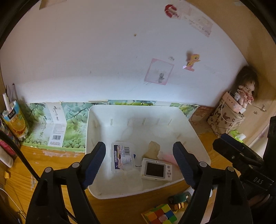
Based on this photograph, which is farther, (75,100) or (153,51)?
(75,100)

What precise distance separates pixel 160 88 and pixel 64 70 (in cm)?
27.9

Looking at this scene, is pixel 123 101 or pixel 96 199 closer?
pixel 96 199

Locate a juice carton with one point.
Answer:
(15, 120)

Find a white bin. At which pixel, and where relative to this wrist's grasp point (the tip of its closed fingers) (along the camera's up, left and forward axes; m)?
[89,120], offset (0.020, 0.128, 0.130)

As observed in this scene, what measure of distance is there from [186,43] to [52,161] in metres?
0.506

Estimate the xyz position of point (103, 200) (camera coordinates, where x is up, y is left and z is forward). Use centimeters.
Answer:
(-20.8, 8.3, 18.5)

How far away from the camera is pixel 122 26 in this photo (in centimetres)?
17.1

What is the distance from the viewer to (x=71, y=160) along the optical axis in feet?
0.777

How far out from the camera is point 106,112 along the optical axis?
0.318 m

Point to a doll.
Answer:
(246, 91)

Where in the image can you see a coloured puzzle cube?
[159, 214]

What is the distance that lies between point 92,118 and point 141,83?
0.174 meters

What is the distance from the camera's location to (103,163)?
0.259 m

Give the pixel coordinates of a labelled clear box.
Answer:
[122,156]

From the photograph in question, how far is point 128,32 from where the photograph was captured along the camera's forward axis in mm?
184

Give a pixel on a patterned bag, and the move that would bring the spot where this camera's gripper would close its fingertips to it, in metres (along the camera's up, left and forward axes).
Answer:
(224,120), offset (0.007, -0.432, 0.272)

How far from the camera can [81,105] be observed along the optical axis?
0.286 meters

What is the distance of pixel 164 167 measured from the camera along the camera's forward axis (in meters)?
0.263

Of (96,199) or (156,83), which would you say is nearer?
(96,199)

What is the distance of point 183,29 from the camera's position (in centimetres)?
18.9

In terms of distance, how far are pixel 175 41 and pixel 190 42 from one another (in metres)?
0.052

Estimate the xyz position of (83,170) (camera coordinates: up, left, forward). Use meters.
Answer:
(-0.043, 0.043, 0.066)
